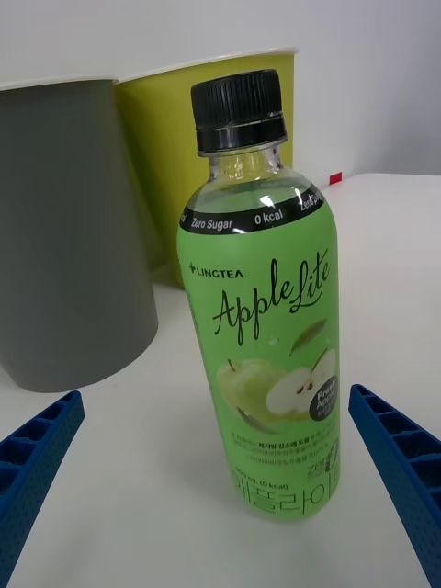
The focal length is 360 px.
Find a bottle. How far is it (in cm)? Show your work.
Location: (262, 349)
Edges: (191, 313), (337, 279)
Span in pixels = √((337 − 191)² + (313 − 279)²) = 150 px
Real span ≈ 5.9 cm
Depth = focal length × real span / span in pixels = 360 × 5.9 / 150 = 14.2 cm
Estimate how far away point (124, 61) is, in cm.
42.5
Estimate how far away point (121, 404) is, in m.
0.290
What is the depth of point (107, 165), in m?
0.272
